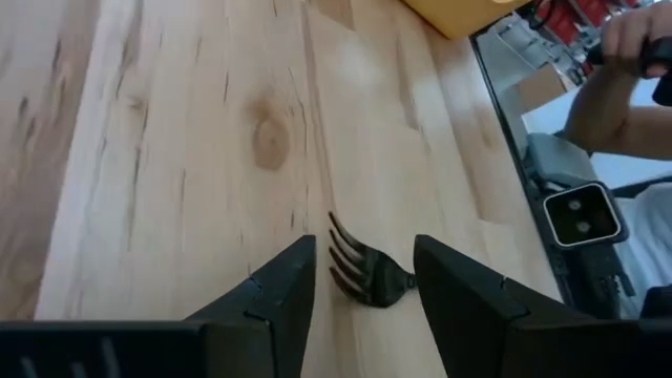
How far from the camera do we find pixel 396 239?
0.555 feet

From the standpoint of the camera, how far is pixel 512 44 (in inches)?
129.90

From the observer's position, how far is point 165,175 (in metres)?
0.111

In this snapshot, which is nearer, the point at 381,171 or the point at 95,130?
the point at 95,130

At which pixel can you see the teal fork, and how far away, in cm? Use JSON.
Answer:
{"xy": [361, 275], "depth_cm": 14.4}

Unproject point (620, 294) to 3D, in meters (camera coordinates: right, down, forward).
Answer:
(0.212, 0.077, 0.253)

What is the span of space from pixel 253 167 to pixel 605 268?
0.911 ft

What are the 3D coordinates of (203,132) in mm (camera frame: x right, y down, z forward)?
(-50, -22, 125)

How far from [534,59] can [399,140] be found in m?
3.904

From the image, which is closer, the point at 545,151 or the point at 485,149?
the point at 485,149

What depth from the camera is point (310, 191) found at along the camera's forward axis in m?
0.147

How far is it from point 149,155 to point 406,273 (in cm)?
11.8

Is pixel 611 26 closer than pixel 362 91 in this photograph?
No

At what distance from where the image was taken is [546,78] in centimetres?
305.4

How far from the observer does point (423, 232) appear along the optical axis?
186 millimetres

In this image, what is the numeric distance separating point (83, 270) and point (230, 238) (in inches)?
1.62

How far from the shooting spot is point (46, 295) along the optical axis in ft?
0.268

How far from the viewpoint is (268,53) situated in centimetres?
16.3
